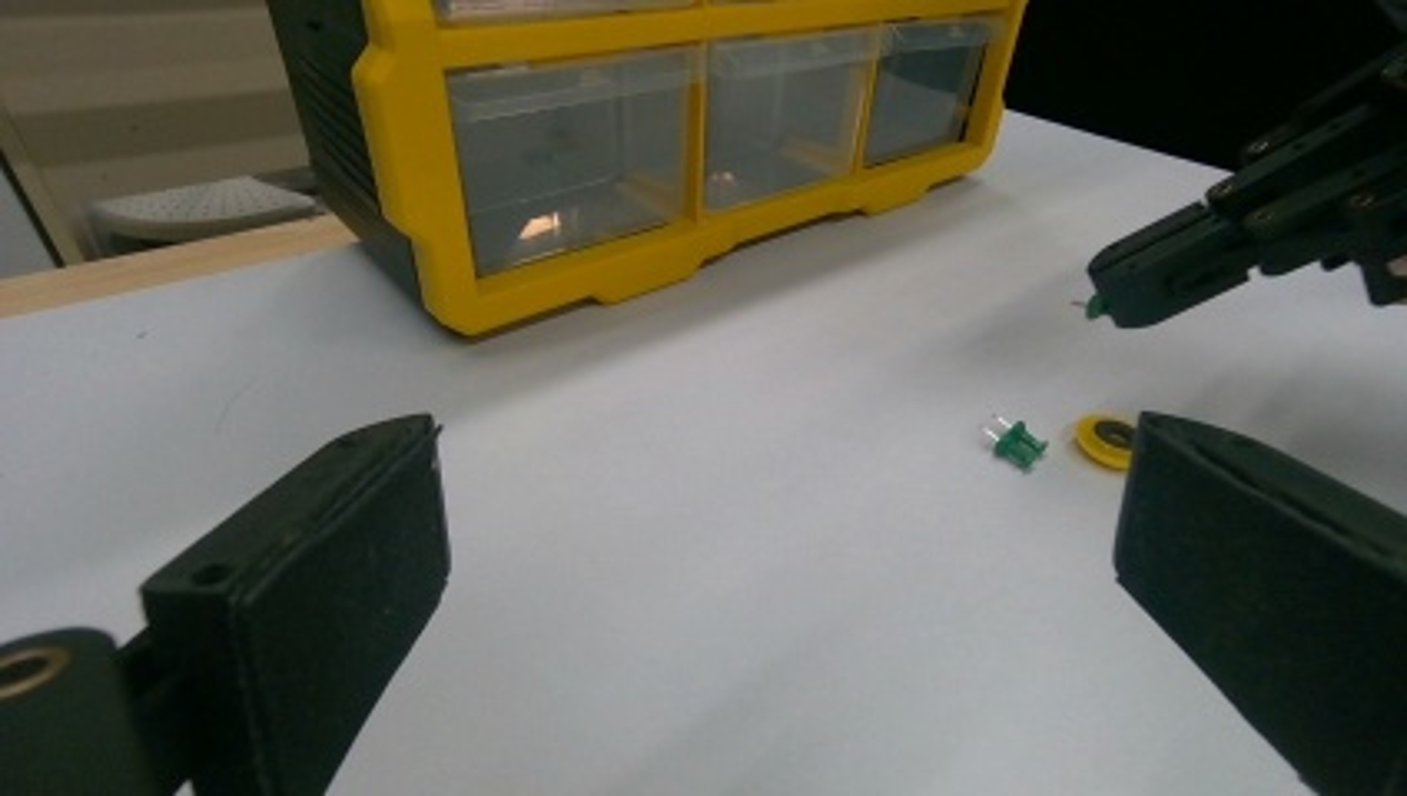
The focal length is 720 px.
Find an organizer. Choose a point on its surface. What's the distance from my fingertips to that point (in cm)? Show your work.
Where the fingertips would meet: at (766, 445), depth ≈ 11.4 cm
Organizer: at (565, 140), depth ≈ 29.4 cm
Forward = object depth − fingertip depth = 29.4 − 11.4 = 18.0 cm
Right of the fingertips ≈ -6.7 cm
Down from the fingertips ≈ -11.3 cm
Total distance = √(forward² + right² + down²) = √(18.0² + (-6.7)² + (-11.3)²) = 22.3 cm
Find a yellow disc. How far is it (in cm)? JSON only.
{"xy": [1100, 432], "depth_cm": 26.9}
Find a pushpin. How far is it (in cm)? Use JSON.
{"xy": [1017, 446], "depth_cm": 25.9}
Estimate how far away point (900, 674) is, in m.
0.188
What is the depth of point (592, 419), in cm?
26.9
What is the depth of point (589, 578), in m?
0.209
